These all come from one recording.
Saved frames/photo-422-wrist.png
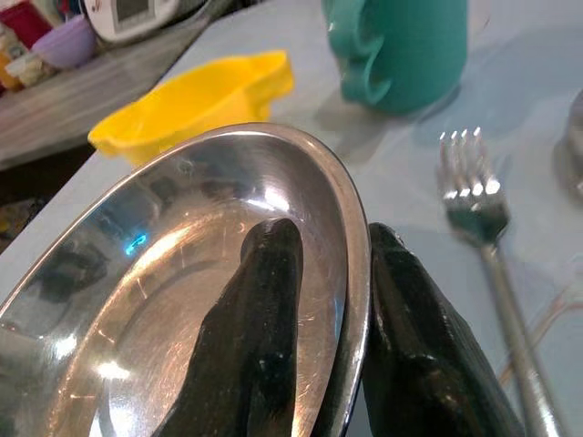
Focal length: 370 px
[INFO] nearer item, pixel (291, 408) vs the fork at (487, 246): Pixel (291, 408).
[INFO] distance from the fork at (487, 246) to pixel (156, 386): 13.4 centimeters.
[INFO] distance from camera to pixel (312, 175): 12.0 centimeters.
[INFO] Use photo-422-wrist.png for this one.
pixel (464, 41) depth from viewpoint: 19.7 centimeters.
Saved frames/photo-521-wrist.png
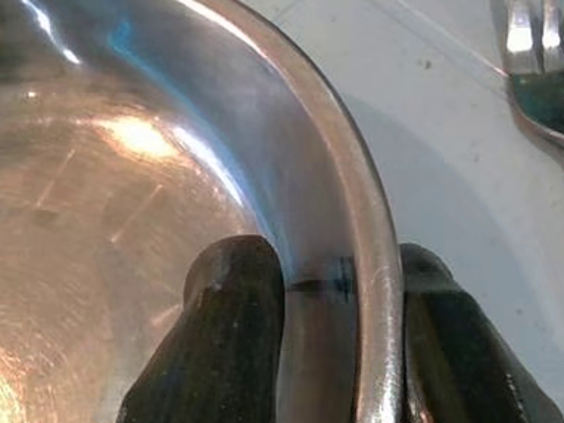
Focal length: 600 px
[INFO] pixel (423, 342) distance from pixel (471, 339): 0.6 centimeters.
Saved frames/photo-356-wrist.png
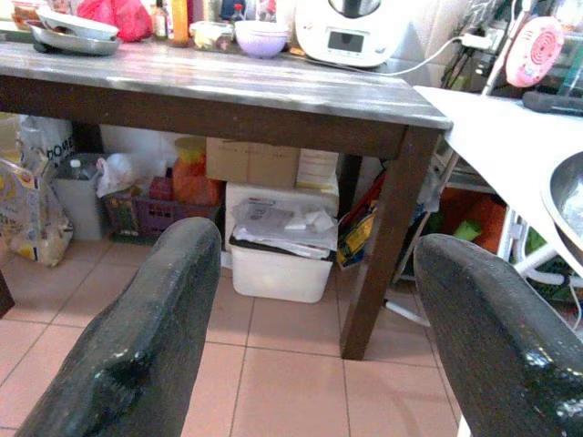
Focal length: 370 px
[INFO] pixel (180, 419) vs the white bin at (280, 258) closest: Pixel (180, 419).
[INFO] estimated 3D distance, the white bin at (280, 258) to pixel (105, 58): 65.2 centimeters.
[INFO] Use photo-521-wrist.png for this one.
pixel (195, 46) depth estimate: 12.2 centimeters.
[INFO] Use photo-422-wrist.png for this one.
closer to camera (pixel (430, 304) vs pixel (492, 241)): Pixel (430, 304).
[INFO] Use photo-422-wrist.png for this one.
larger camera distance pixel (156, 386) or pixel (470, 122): Pixel (470, 122).
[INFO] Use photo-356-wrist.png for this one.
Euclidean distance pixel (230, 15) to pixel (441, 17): 67.6 centimeters.
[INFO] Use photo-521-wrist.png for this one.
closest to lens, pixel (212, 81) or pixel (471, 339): Pixel (471, 339).
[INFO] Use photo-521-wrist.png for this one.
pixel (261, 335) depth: 7.2 centimeters.
